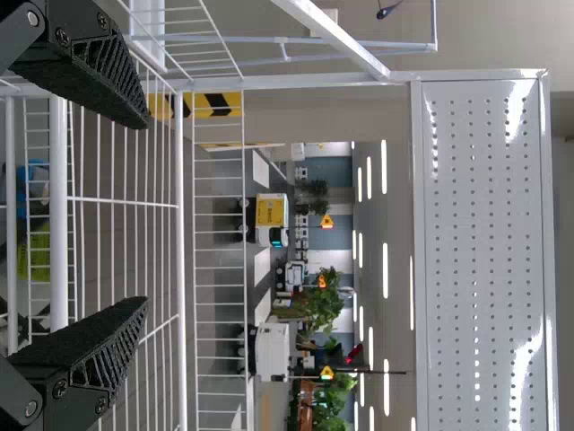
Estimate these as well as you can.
**Work out how far the surface at (470, 61) is from the camera's viewpoint. Measure in m.**
1.46 metres

**Estimate how far the surface at (476, 115) lies from the surface at (470, 61) in the physical scene. Measure in m.**
1.20 metres

**camera to the surface at (566, 186) distance pls
Measure in m.**
2.18 metres

**Camera distance of the surface at (470, 147) in m?**
0.49 metres

**Give the depth of the surface at (476, 115) relative to the camera. Measure in m.**
0.49 metres

**Depth estimate for the surface at (467, 244), please. Measure in m.**
0.49 metres

**The surface at (285, 104) — depth in m?**
1.55 metres

**How far is the surface at (470, 147) from the surface at (566, 186) in m?**
2.25 metres

